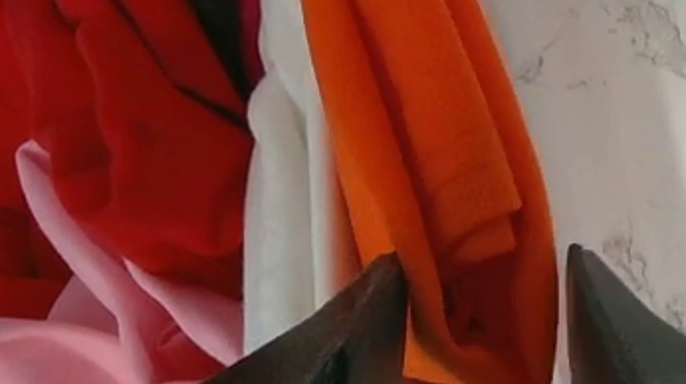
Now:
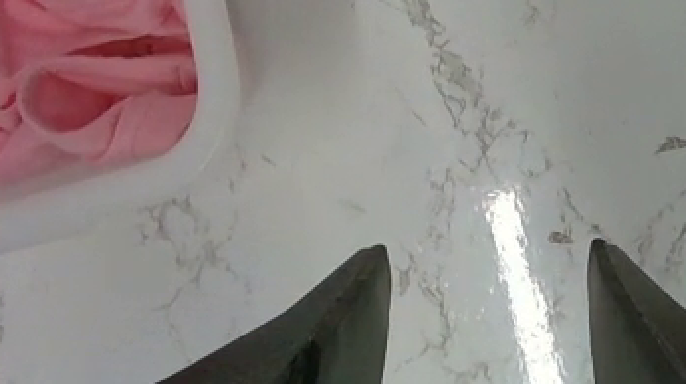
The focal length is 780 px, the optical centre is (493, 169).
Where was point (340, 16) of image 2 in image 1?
out of view
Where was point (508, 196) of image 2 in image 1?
out of view
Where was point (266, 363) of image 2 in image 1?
on the gripper
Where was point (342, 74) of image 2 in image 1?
out of view
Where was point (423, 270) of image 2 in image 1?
out of view
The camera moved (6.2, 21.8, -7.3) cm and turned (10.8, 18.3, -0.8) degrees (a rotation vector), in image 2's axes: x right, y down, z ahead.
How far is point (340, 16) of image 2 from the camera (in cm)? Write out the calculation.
Same point in image 1: out of view, so can't triangulate
Estimated depth ≈ 34.7 cm
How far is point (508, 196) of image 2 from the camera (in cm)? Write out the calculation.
Same point in image 1: out of view, so can't triangulate
Estimated depth ≈ 34.2 cm
